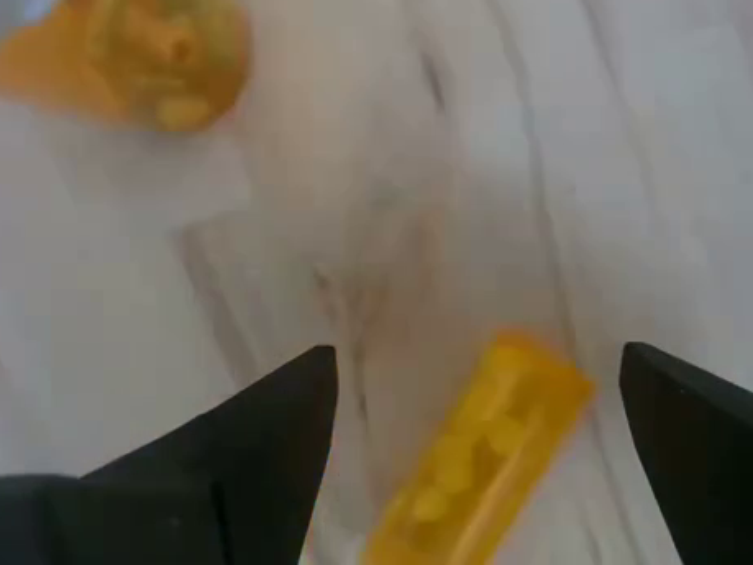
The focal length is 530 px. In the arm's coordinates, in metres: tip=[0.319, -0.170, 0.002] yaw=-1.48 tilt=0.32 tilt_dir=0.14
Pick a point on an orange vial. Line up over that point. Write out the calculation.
Orange vial: pixel (479, 434)
Where the gripper would land: (474, 359)
Error right in the image ≈ 0.002 m
Error up in the image ≈ -0.015 m
Image right, in the arm's axes = (cos(yaw), sin(yaw)) = (cos(-1.48), sin(-1.48)) = (0.091, -0.996)
Image up, in the arm's axes = (-sin(yaw), cos(yaw)) = (0.996, 0.091)
Move = error right * image right + error up * image up = 0.002 * (0.091, -0.996) + (-0.015) * (0.996, 0.091) = (-0.015, -0.003) m
Target = tip + move = (0.319, -0.170) + (-0.015, -0.003) = (0.304, -0.173) m
Distance to move = sqrt((-0.015)^2 + (-0.003)^2) = 0.015 m
Lined up before moving (within 0.02 m)? 0.015 < 0.02, so yes
